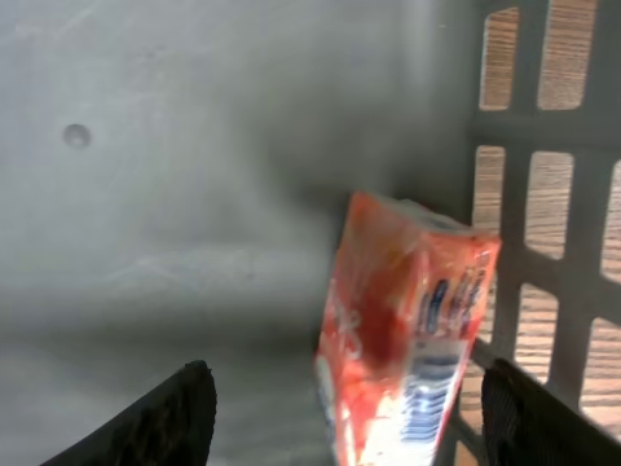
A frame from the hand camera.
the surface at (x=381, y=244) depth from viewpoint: 10.6 centimetres.
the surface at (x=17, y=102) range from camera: 12.0 centimetres.
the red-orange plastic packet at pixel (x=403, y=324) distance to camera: 9.5 centimetres.
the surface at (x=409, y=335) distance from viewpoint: 9.5 centimetres.
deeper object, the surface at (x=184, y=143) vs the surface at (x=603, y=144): The surface at (x=184, y=143).
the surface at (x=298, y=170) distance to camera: 13.5 centimetres.
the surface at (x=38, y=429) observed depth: 14.7 centimetres.
